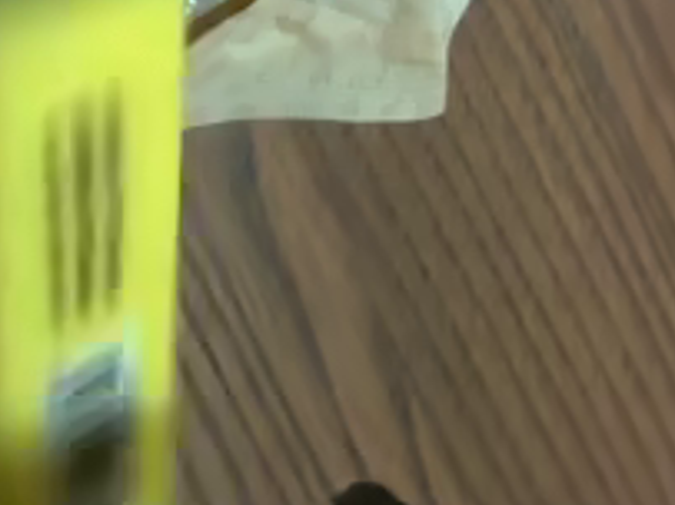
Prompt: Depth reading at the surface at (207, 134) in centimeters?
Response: about 16.5 centimetres

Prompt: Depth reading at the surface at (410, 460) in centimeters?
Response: about 20.2 centimetres

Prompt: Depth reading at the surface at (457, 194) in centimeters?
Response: about 20.5 centimetres

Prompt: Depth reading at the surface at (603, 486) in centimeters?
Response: about 24.3 centimetres

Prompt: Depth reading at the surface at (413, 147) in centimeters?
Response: about 19.6 centimetres

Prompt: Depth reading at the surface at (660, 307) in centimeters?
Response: about 25.3 centimetres

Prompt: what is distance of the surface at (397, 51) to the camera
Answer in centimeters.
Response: about 16.4 centimetres

